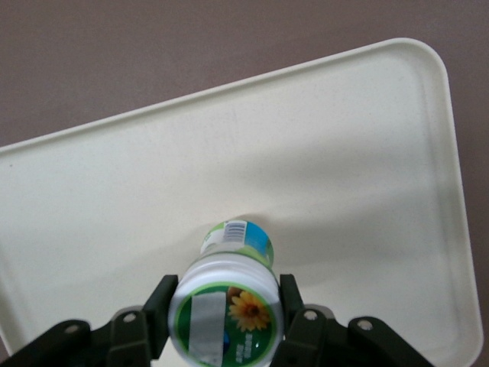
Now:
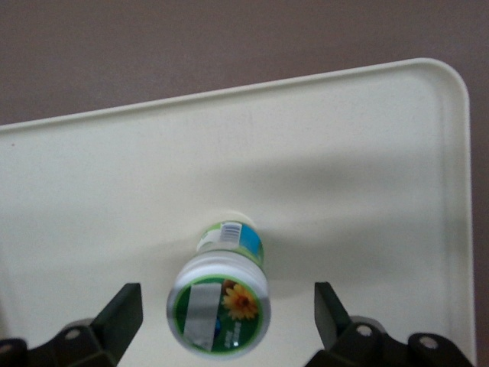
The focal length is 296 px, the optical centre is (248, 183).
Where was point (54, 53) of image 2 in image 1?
[40, 74]
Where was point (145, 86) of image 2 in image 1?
[130, 95]
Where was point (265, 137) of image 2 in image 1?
[250, 132]
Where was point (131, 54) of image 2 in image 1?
[112, 66]
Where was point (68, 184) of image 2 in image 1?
[67, 198]
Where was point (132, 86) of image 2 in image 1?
[117, 97]
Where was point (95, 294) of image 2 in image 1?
[104, 301]
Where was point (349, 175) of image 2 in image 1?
[337, 161]
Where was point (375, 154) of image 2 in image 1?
[360, 138]
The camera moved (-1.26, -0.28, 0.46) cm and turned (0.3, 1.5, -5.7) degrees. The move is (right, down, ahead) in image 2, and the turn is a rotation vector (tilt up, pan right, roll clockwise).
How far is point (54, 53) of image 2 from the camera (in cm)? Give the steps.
Same point in image 1: (40, 74)
Lens distortion: small
With the camera's turn undone = (40, 74) rotated by (-0.3, -1.5, 5.7) degrees = (41, 53)
Shift in x = 41 - 54 = -13 px
Pixels from centre = 41 - 248 = -207 px
Depth = (focal length · move right - pixels from centre · move ahead) / shift = (296 · (-1.26) - (-207) · 0.46) / (-13) = (-372.96 - (-95.22)) / (-13) = -277.74 / (-13) = 21.4 cm
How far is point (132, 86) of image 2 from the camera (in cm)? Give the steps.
Same point in image 1: (117, 97)
Lens distortion: small
With the camera's turn undone = (117, 97) rotated by (-0.3, -1.5, 5.7) degrees = (117, 85)
Shift in x = 117 - 132 = -15 px
Pixels from centre = 117 - 248 = -131 px
Depth = (focal length · move right - pixels from centre · move ahead) / shift = (296 · (-1.26) - (-131) · 0.46) / (-15) = (-372.96 - (-60.26)) / (-15) = -312.7 / (-15) = 20.8 cm
